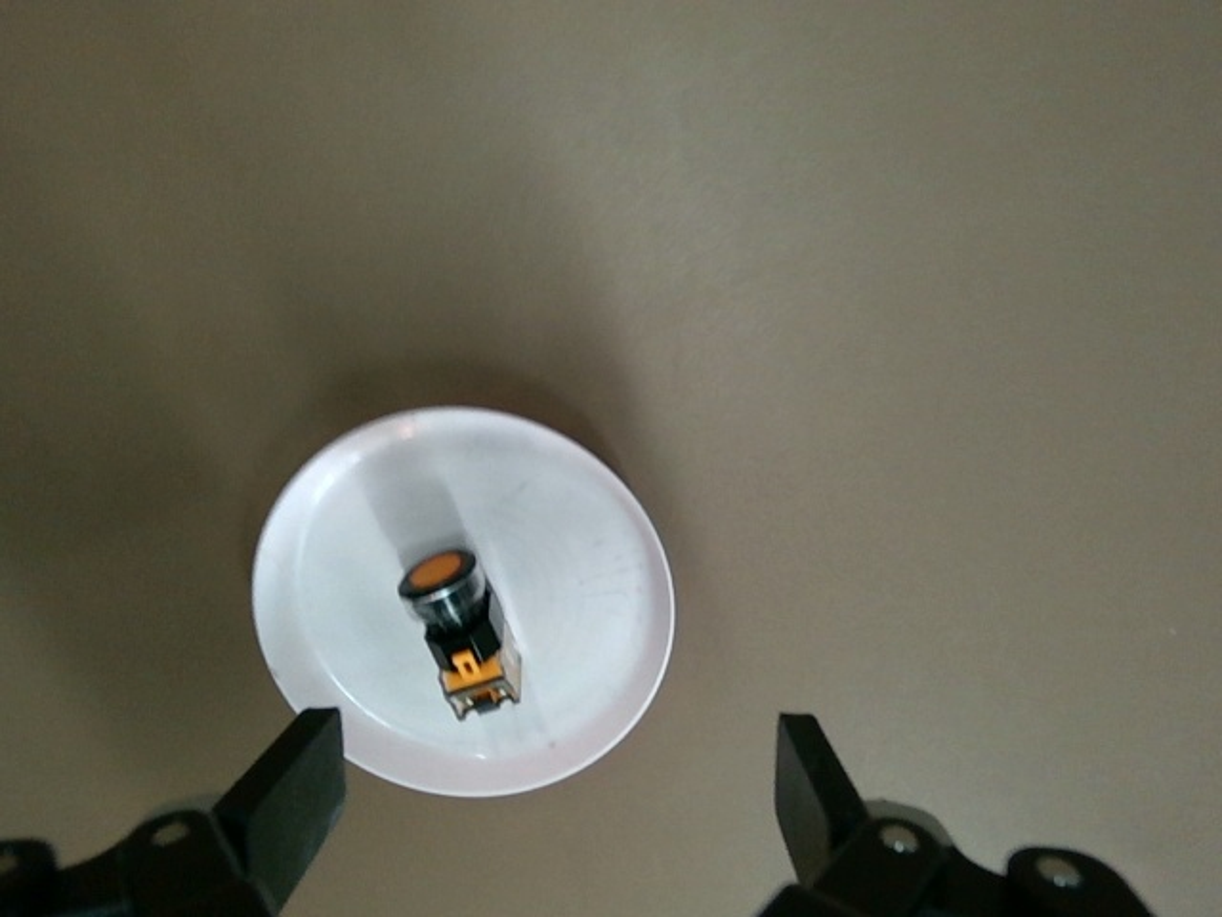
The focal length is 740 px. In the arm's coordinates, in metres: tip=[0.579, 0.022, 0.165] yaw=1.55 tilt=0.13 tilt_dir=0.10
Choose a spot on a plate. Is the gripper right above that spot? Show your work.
Plate: pixel (413, 486)
Spot straight below the gripper: (581, 503)
Gap right in the picture ≈ -0.073 m
Gap up in the picture ≈ 0.008 m
Picture right, in the arm's axes = (cos(yaw), sin(yaw)) = (cos(1.55), sin(1.55)) = (0.021, 1.000)
Picture up, in the arm's axes = (-sin(yaw), cos(yaw)) = (-1.000, 0.021)
Move = gap right × picture right + gap up × picture up = -0.073 × (0.021, 1.000) + 0.008 × (-1.000, 0.021) = (-0.010, -0.073) m
New position = tip + move = (0.579, 0.022) + (-0.010, -0.073) = (0.569, -0.051) m
Distance to move = √((-0.010)² + (-0.073)²) = 0.074 m
Lined up (within 0.02 m)? 0.074 ≥ 0.02, so no
